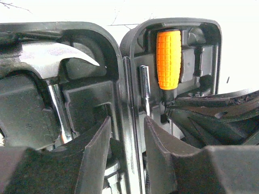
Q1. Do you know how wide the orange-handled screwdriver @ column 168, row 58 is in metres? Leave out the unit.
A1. 0.026

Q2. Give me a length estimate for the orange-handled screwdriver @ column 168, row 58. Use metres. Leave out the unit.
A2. 0.085

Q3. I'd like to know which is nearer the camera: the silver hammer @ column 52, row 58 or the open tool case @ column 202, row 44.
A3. silver hammer

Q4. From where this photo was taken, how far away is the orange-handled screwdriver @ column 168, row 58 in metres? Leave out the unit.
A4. 0.168

